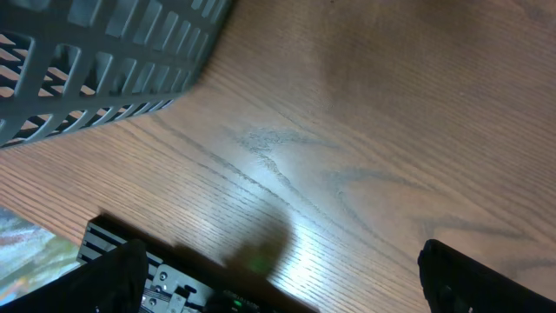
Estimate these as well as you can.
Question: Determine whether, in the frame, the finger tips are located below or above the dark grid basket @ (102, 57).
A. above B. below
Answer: B

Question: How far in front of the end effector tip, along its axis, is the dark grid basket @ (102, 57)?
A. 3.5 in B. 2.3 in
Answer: A

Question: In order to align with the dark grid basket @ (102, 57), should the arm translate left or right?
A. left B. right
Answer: A

